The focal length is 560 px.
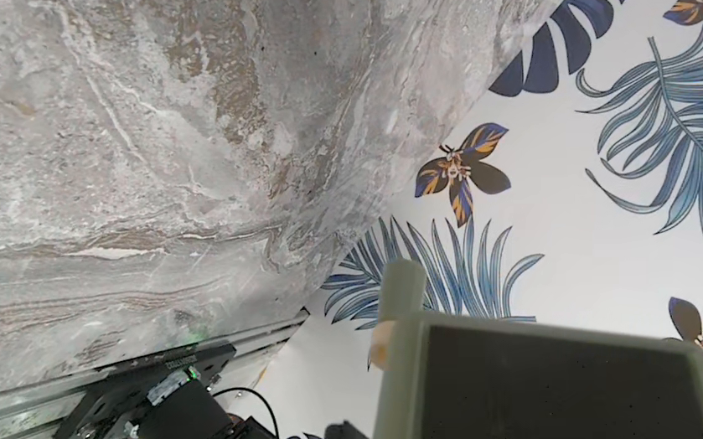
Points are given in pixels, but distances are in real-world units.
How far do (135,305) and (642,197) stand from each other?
1.954 ft

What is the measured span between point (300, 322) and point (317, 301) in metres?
0.037

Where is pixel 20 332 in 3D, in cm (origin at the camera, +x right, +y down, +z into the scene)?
(-16.0, 5.2, 27.6)

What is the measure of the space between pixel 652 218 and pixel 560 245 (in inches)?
4.38

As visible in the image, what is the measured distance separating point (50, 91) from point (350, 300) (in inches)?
23.29

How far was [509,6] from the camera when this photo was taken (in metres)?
0.499

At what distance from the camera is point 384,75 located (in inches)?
15.40

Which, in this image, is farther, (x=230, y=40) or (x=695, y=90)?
(x=695, y=90)

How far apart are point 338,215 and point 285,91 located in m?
0.252

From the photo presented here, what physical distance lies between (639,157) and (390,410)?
0.697m

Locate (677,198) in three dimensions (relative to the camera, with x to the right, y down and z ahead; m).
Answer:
(0.395, -0.022, 0.670)

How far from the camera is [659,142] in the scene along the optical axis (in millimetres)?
680

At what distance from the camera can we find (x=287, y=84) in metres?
0.304

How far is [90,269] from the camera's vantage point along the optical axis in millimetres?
283

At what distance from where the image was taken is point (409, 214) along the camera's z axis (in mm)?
746

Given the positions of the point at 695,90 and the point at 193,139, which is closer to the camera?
the point at 193,139

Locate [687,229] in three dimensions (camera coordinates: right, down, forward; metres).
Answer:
(0.404, 0.013, 0.663)

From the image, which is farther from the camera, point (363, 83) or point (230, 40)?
point (363, 83)

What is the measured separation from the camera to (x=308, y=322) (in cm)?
77.1

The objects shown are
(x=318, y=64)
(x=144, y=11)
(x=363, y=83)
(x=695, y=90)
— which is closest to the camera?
(x=144, y=11)

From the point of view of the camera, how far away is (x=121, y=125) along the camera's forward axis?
23.0cm

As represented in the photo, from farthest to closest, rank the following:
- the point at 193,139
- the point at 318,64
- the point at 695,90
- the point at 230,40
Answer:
the point at 695,90 → the point at 318,64 → the point at 193,139 → the point at 230,40

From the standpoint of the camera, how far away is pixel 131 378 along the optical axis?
1.349 ft
